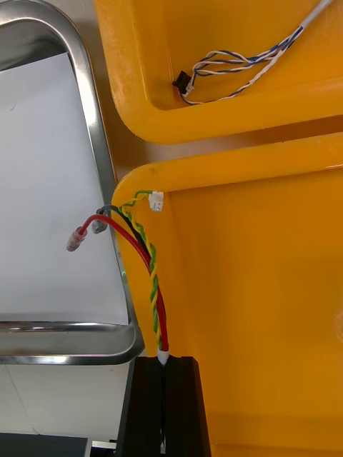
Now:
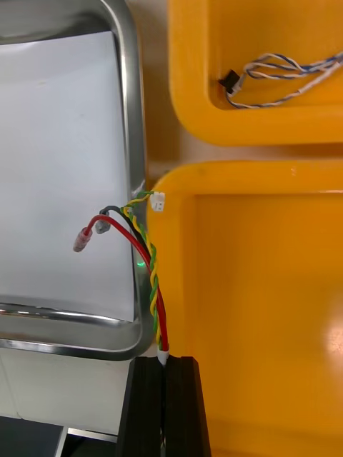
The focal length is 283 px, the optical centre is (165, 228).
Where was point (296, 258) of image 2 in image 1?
[275, 243]
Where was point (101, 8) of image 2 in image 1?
[51, 32]
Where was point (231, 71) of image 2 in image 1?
[181, 72]
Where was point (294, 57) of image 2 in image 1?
[239, 51]
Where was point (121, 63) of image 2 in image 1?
[77, 80]
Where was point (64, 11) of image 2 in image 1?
[21, 40]
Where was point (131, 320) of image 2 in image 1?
[126, 323]
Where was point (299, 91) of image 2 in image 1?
[249, 82]
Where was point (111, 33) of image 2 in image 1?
[66, 54]
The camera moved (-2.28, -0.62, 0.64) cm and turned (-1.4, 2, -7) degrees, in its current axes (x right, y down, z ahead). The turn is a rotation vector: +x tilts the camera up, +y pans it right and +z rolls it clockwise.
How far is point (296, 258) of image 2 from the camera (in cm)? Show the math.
In image 1: (275, 243)
Lens distortion: small
Corrected for the turn = (275, 243) rotated by (1.4, -2, 7) degrees = (261, 248)
Parallax in x = 261 - 296 = -35 px
Pixels from centre = 261 - 165 = 96 px
Depth = (focal length * move right - pixels from centre * move ahead) / parallax = (283 * (-2.28) - 96 * 0.64) / (-35) = (-645.24 - 61.44) / (-35) = -706.68 / (-35) = 20.2 cm
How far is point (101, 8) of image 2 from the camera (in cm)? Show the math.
In image 1: (51, 32)
Lens distortion: too large to triangulate
Depth by eye: about 15.3 cm
